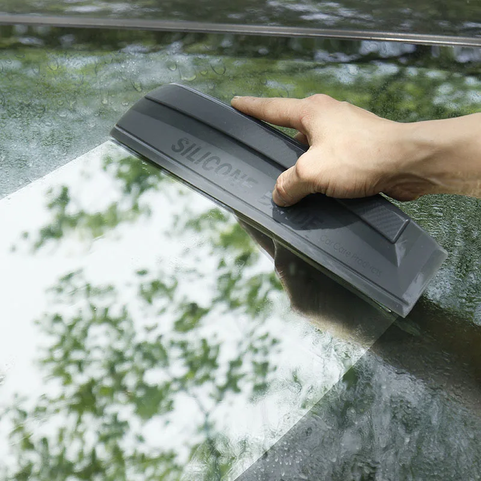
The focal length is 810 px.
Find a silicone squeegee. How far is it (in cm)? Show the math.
Location: (251, 182)
Edges: (135, 105), (426, 283)
Apparent size = √((426 − 135)² + (283 − 105)²) = 341 px
True size ≈ 27.5 cm
Distance from the camera = focal length × true size / apparent size = 810 × 27.5 / 341 = 65.3 cm
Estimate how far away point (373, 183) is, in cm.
63.3
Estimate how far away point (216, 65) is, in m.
0.816
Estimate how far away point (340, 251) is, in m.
0.622
